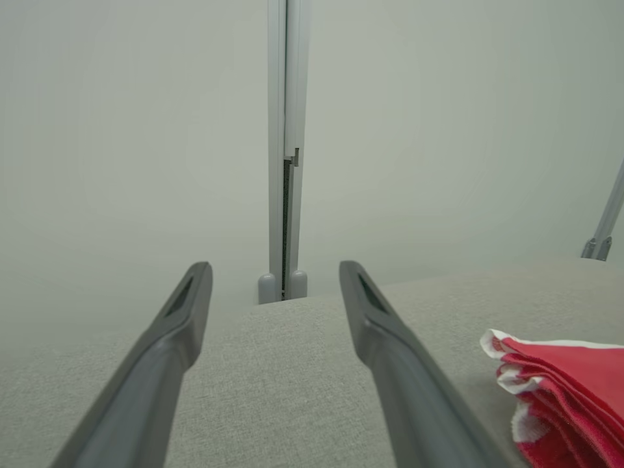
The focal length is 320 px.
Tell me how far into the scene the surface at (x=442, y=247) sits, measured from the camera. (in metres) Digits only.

0.841

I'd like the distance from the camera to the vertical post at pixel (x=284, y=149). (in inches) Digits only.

24.4

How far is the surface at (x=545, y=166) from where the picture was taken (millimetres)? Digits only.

862

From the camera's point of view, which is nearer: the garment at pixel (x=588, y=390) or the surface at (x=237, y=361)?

garment at pixel (x=588, y=390)

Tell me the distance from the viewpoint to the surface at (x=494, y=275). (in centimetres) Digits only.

47.0

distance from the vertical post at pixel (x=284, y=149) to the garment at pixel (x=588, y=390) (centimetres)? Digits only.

54.6

